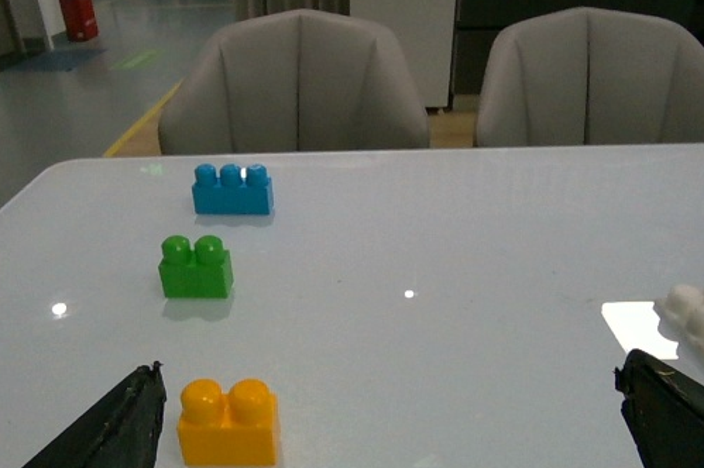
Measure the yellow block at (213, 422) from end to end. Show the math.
Physical size ~ 6.5 cm
Opposite edges: (178, 422), (278, 422)
Size in the image = 278 - 178 = 100 px
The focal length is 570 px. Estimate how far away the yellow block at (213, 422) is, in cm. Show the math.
Depth = focal length * physical size / size in the image = 570 * 6.5 / 100 = 37.0 cm
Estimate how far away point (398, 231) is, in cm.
65.7
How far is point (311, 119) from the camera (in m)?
1.041
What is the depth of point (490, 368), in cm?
45.4
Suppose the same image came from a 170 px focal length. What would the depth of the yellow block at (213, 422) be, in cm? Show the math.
Depth = focal length * physical size / size in the image = 170 * 6.5 / 100 = 11.1 cm
